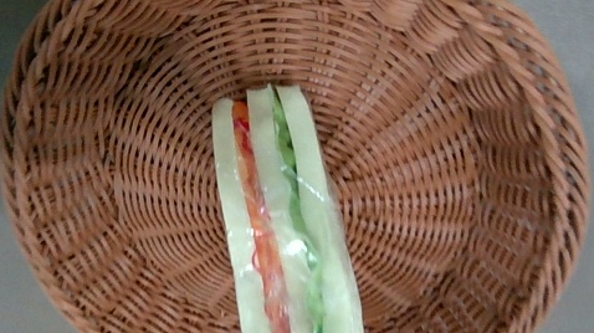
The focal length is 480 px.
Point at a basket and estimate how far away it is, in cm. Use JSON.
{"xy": [127, 80], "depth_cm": 25.9}
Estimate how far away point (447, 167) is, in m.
0.259
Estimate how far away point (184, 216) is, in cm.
29.2
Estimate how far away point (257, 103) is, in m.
0.230
